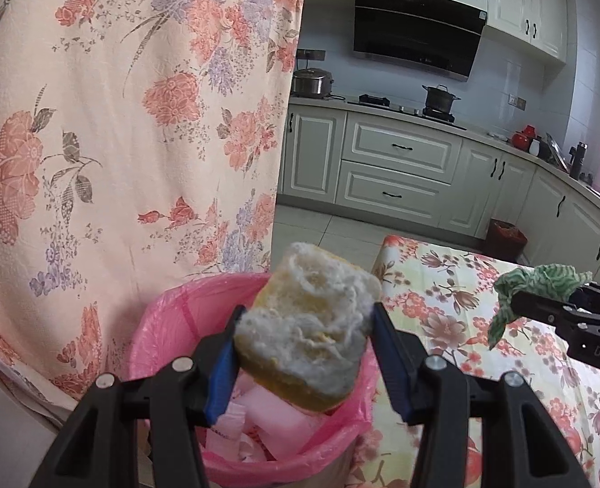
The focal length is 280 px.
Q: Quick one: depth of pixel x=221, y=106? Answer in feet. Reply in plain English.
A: The depth is 1.3 feet.
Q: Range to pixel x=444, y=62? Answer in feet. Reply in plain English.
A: Pixel x=444, y=62 sits about 4.9 feet away.
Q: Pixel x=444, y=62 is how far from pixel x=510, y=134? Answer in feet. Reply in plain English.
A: It's about 2.7 feet.
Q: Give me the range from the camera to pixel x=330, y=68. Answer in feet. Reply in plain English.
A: 6.2 feet, roughly.
